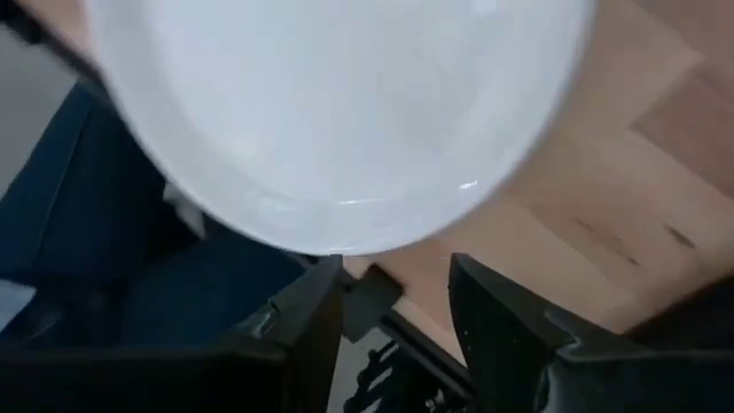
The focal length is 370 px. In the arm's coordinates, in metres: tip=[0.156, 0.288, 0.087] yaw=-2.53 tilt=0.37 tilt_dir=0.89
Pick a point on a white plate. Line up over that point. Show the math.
White plate: pixel (337, 116)
Going straight down, the gripper lands at: (445, 177)
Error right in the image ≈ -0.056 m
Error up in the image ≈ 0.022 m
Image right, in the arm's axes = (cos(yaw), sin(yaw)) = (cos(-2.53), sin(-2.53)) = (-0.819, -0.574)
Image up, in the arm's axes = (-sin(yaw), cos(yaw)) = (0.574, -0.819)
Move = error right × image right + error up × image up = -0.056 × (-0.819, -0.574) + 0.022 × (0.574, -0.819) = (0.058, 0.014) m
New position = tip + move = (0.156, 0.288) + (0.058, 0.014) = (0.214, 0.302) m
Distance to move = √(0.058² + 0.014²) = 0.060 m
Lined up before moving (within 0.02 m)? 0.060 ≥ 0.02, so no
